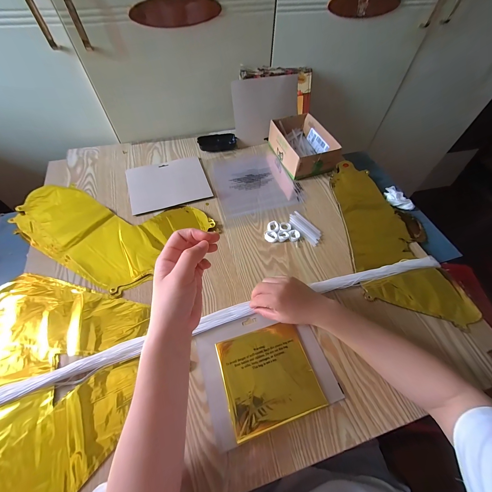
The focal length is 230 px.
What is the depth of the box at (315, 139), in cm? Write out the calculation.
Edges: (269, 145), (341, 145)
Real size: about 19.9 cm
Size in the image = 341 - 269 = 72 px
Depth = focal length * real size / size in the image = 230 * 19.9 / 72 = 63.6 cm
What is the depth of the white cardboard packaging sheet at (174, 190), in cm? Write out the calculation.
Edges: (128, 193), (205, 176)
Real size: about 20.2 cm
Size in the image = sqrt((205 - 128)^2 + (193 - 176)^2) = 79 px
Depth = focal length * real size / size in the image = 230 * 20.2 / 79 = 58.8 cm
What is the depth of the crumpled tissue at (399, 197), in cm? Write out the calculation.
Edges: (386, 187), (410, 210)
Real size: about 8.4 cm
Size in the image = sqrt((410 - 386)^2 + (210 - 187)^2) = 33 px
Depth = focal length * real size / size in the image = 230 * 8.4 / 33 = 58.5 cm
